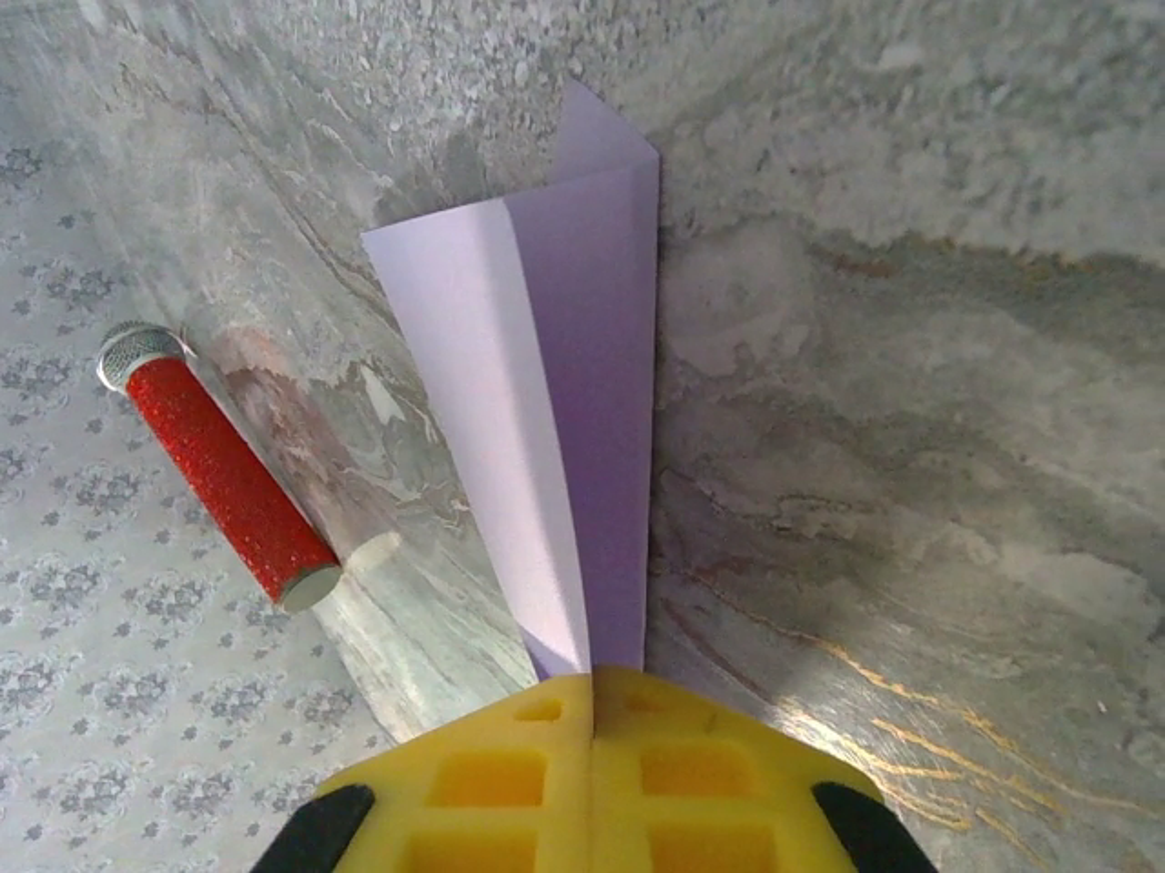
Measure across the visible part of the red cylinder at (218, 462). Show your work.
True span ≈ 4.0 cm
Opposite edges: (190, 484), (248, 440)
Span in pixels = sqrt((248 - 190)^2 + (484 - 440)^2) = 73 px
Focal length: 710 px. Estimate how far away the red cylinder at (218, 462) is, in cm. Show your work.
Depth = focal length * true span / span in pixels = 710 * 4.0 / 73 = 38.9 cm
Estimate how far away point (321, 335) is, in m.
0.209
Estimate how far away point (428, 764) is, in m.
0.068
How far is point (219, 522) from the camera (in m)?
0.398
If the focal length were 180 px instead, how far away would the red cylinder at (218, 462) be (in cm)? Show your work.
Depth = focal length * true span / span in pixels = 180 * 4.0 / 73 = 9.9 cm
